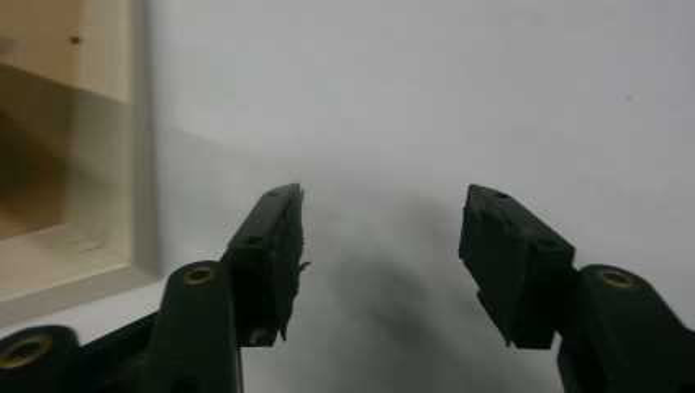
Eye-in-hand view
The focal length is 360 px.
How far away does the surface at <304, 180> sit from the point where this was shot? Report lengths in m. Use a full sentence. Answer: The surface at <304, 180> is at a depth of 0.149 metres.
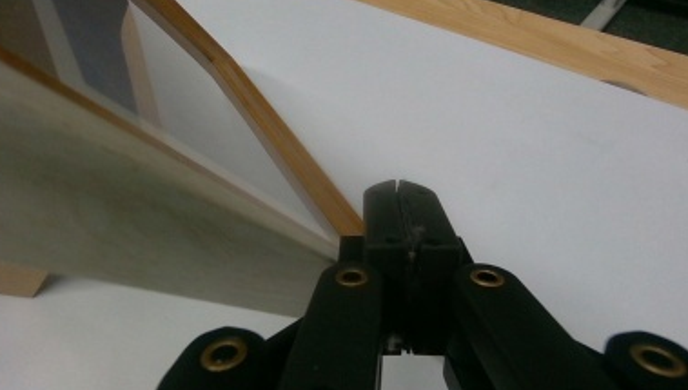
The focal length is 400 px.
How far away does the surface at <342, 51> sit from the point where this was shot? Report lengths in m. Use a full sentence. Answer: The surface at <342, 51> is at a depth of 0.325 metres.
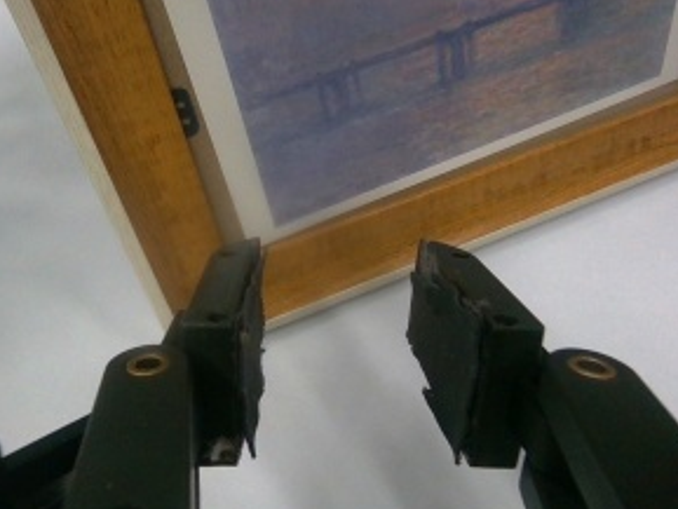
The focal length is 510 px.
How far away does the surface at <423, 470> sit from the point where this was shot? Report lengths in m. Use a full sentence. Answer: The surface at <423, 470> is at a depth of 0.165 metres.
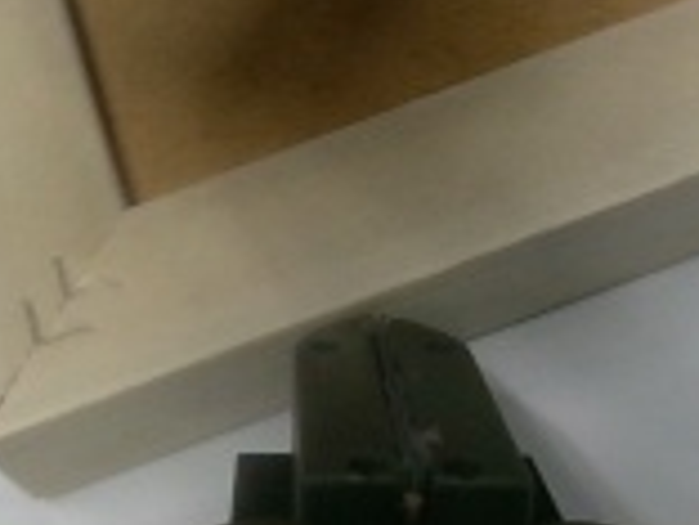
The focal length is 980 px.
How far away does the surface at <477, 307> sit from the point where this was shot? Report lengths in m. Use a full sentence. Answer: The surface at <477, 307> is at a depth of 0.111 metres.
